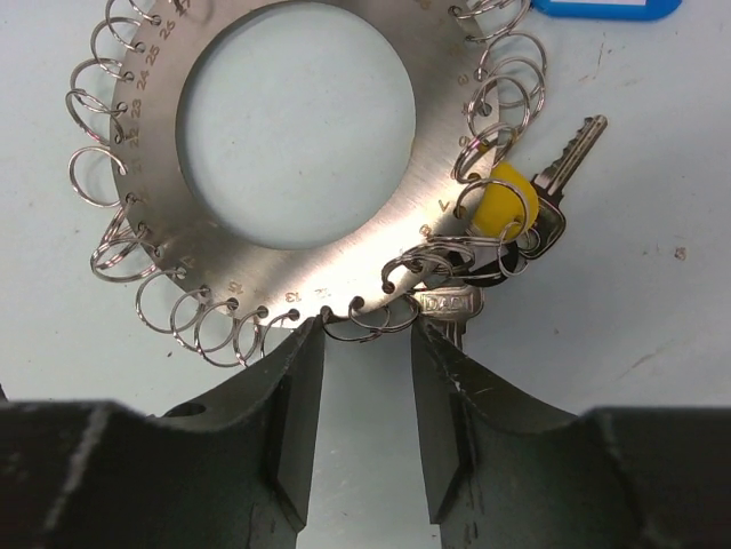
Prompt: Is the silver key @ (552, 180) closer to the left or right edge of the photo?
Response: right

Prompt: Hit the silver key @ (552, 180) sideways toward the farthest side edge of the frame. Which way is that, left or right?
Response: left

